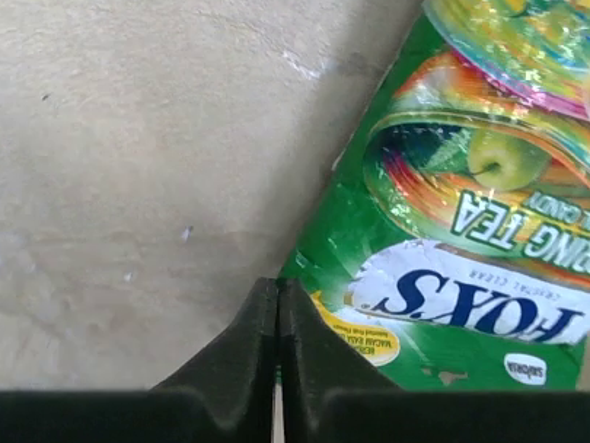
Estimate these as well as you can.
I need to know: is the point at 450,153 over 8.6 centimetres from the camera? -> yes
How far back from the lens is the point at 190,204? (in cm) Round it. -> 15 centimetres
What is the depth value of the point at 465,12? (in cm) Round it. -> 13 centimetres
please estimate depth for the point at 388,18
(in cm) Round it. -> 15 centimetres
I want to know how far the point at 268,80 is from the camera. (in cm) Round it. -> 15 centimetres
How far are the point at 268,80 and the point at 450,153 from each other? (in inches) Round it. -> 2 inches
